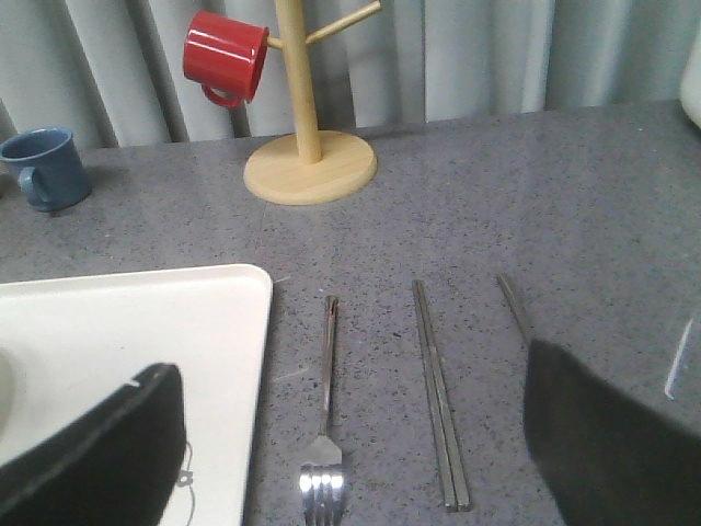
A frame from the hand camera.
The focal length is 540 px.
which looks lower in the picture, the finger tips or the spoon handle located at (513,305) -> In the picture, the finger tips appear lower than the spoon handle located at (513,305).
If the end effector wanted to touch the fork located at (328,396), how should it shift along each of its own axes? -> It's 1.7 cm left, 14.8 cm down and 20.7 cm forward in the gripper's frame.
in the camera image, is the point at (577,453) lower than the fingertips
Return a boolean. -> True.
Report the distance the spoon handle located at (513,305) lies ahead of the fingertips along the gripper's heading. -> Approximately 27.5 cm.
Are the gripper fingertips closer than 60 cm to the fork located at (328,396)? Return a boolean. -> True
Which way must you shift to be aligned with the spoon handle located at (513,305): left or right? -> That's right.
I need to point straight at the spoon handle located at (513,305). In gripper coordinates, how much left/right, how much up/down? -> It's 12.2 cm right and 11.3 cm down.
